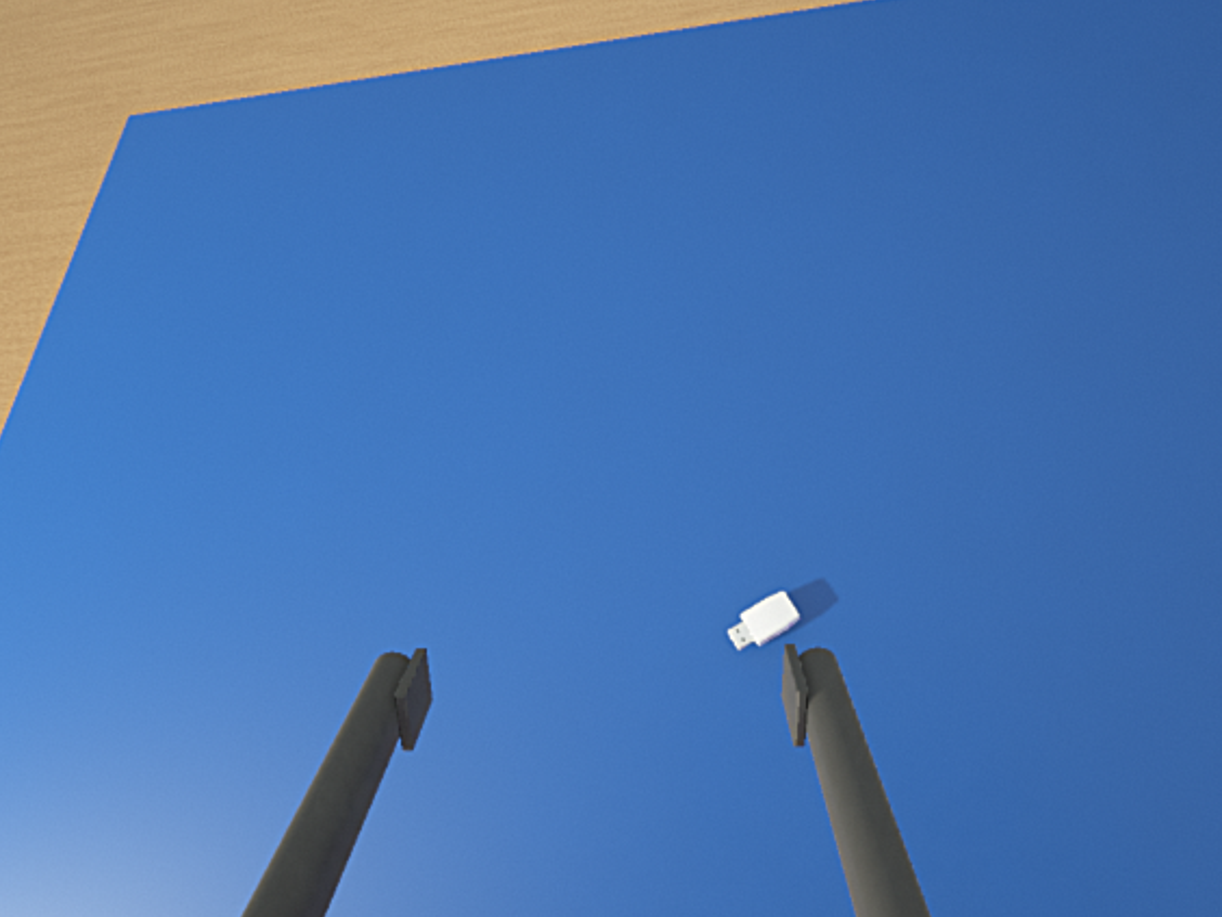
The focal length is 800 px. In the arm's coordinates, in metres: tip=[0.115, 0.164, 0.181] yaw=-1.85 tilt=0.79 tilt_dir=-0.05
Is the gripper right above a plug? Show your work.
Plug: at (763, 621)
Where the gripper would land if lowered straight down: (703, 716)
Offset right in the image ≈ 0.025 m
Offset up in the image ≈ 0.032 m
Image right, in the arm's axes = (cos(yaw), sin(yaw)) = (cos(-1.85), sin(-1.85)) = (-0.276, -0.961)
Image up, in the arm's axes = (-sin(yaw), cos(yaw)) = (0.961, -0.276)
Move = offset right × image right + offset up × image up = 0.025 × (-0.276, -0.961) + 0.032 × (0.961, -0.276) = (0.024, -0.033) m
Target = tip + move = (0.115, 0.164) + (0.024, -0.033) = (0.139, 0.131) m
Length of the move = √(0.024² + (-0.033)²) = 0.041 m
Lined up (within 0.02 m)? 0.041 ≥ 0.02, so no
